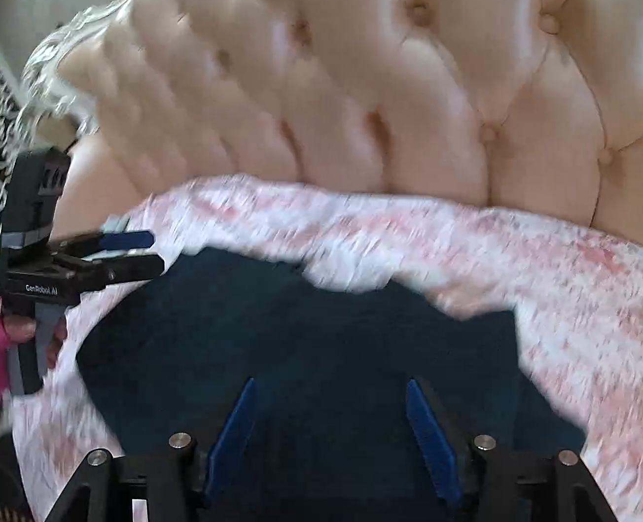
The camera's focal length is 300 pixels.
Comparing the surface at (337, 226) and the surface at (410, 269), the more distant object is the surface at (337, 226).
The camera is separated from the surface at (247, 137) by 40.5 centimetres.
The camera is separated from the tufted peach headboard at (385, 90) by 27.0 centimetres.
